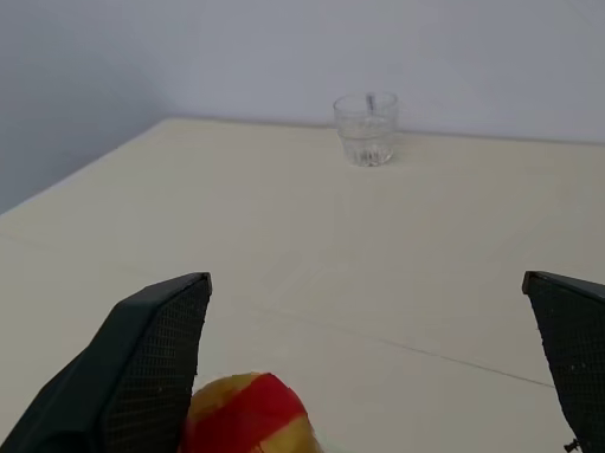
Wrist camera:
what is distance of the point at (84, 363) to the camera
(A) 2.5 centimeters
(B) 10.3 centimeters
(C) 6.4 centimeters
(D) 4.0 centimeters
(C) 6.4 centimeters
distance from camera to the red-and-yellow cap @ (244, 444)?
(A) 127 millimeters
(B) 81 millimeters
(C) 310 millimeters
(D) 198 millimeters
(B) 81 millimeters
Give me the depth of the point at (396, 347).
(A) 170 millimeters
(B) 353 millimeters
(B) 353 millimeters
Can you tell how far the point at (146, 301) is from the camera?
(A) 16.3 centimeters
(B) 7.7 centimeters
(B) 7.7 centimeters
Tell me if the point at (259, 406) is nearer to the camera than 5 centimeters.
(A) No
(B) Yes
(A) No
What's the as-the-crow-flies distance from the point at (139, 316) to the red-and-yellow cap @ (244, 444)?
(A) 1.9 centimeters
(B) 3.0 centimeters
(B) 3.0 centimeters
